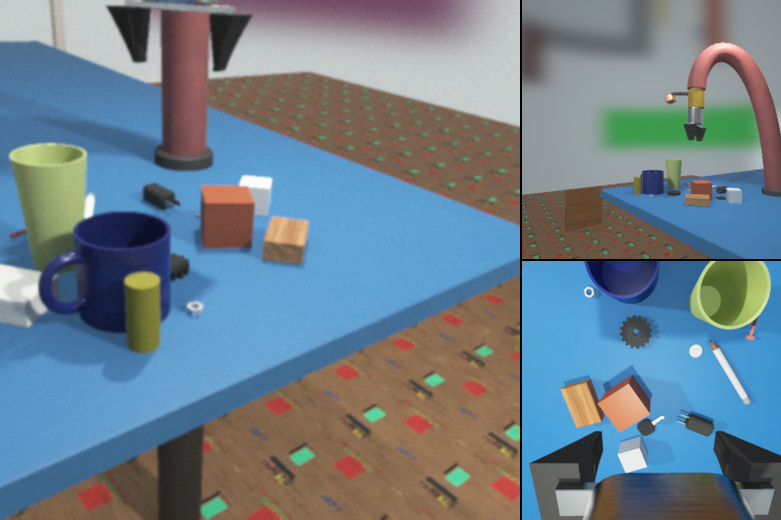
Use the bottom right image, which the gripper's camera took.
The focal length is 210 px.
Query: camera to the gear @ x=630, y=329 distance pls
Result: Approx. 12.2 inches.
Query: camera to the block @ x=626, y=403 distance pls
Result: Approx. 11.8 inches.
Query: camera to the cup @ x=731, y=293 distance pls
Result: Approx. 10.6 inches.
